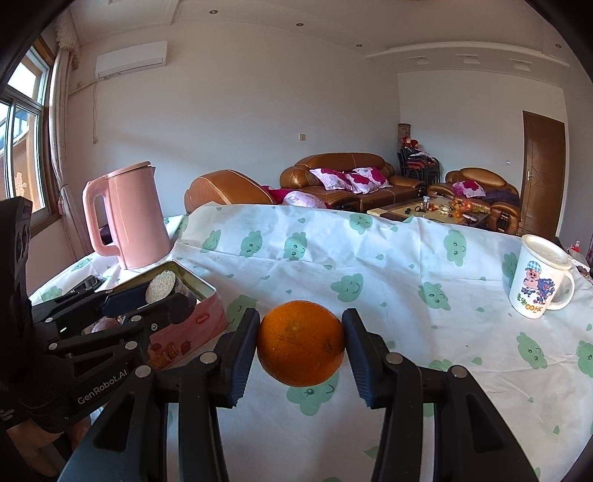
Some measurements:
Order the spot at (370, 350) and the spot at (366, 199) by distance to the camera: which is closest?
the spot at (370, 350)
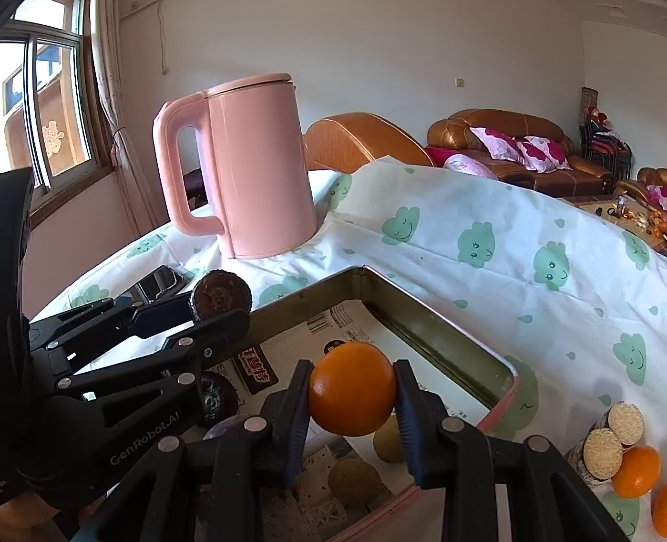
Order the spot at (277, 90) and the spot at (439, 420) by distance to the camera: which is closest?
the spot at (439, 420)
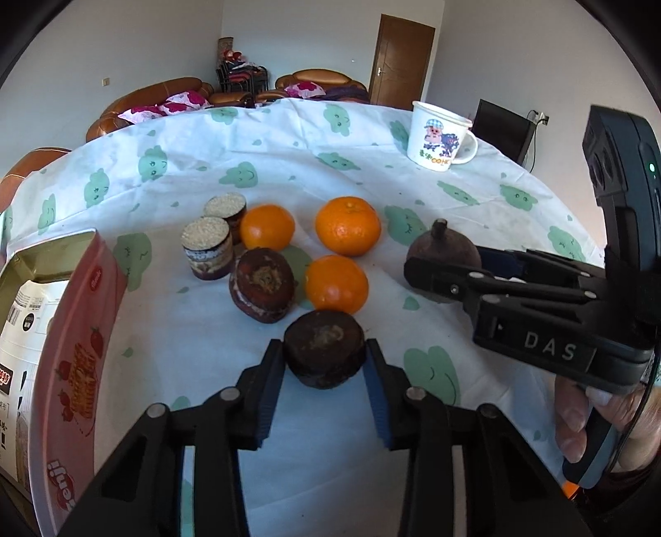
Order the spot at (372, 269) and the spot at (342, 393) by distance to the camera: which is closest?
the spot at (342, 393)
